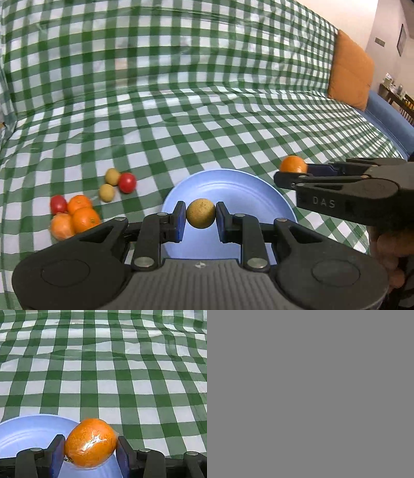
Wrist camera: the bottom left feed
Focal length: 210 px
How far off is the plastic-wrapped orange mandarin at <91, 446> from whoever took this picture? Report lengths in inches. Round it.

5 inches

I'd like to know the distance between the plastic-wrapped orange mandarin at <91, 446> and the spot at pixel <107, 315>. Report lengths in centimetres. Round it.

47 centimetres

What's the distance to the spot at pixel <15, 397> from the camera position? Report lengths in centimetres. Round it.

33 centimetres

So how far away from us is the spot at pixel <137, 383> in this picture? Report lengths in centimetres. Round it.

37 centimetres

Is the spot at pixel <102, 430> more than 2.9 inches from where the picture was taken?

yes

